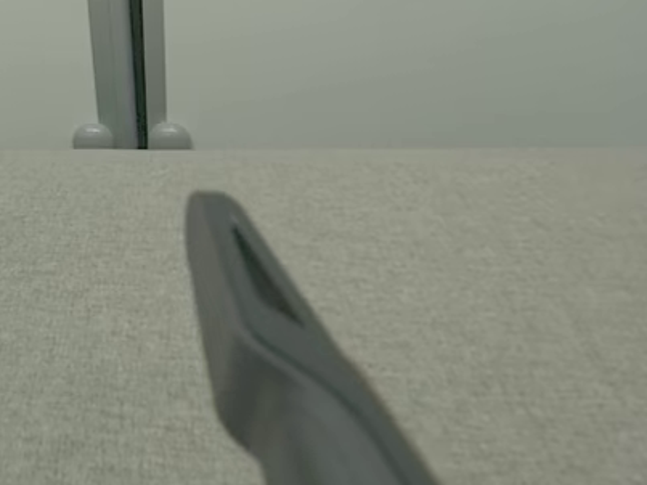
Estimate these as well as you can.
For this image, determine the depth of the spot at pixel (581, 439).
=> I'd say 26.6 centimetres.
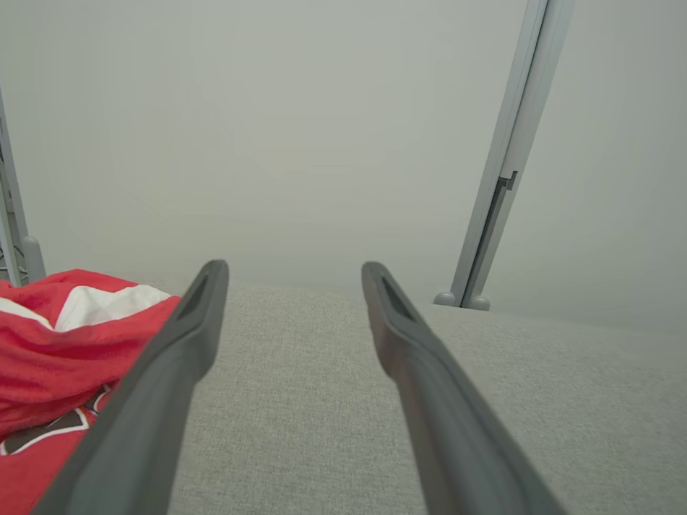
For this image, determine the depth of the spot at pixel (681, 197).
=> I'd say 67.6 centimetres.
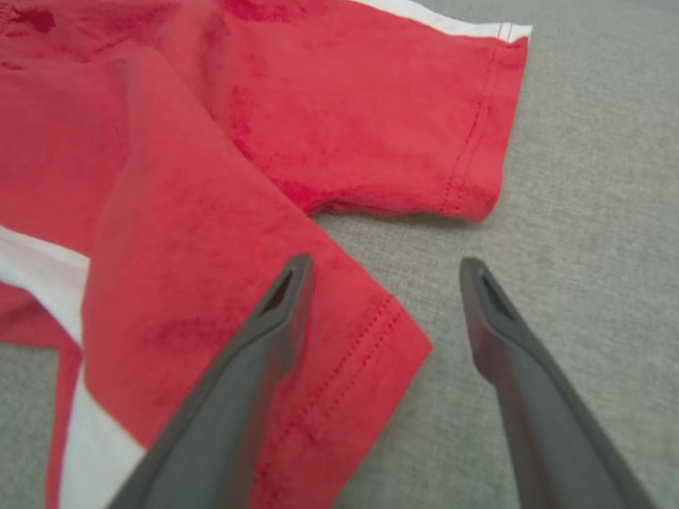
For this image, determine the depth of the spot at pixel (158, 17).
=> I'd say 19.1 centimetres.
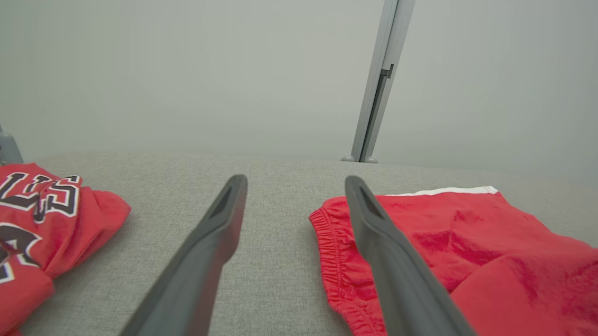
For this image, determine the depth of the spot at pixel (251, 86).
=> I'd say 65.1 centimetres.
